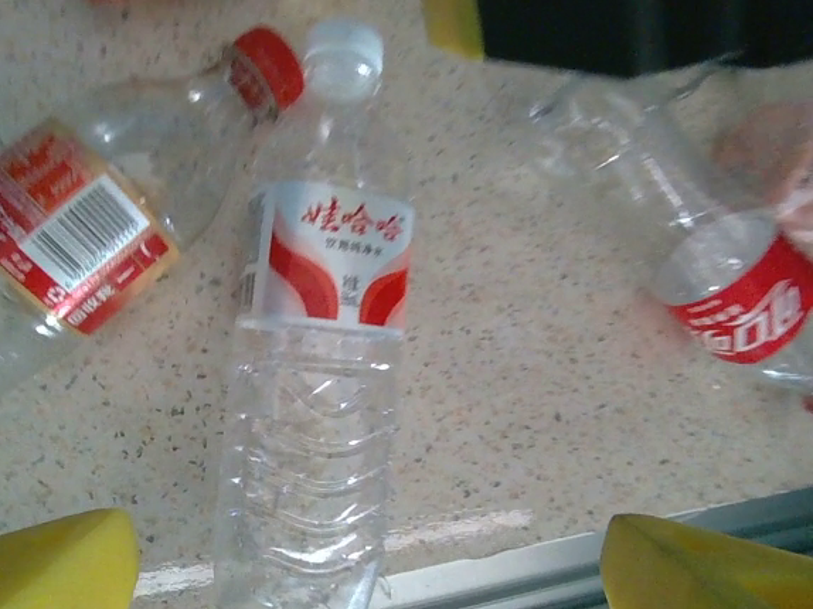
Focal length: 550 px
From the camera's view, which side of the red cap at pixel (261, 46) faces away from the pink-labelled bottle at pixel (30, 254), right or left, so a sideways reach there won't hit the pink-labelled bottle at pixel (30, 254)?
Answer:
right
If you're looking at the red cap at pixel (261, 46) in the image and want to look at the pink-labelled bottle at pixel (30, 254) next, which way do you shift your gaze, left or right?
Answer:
left
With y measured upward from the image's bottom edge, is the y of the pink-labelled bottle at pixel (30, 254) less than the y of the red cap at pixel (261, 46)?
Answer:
yes
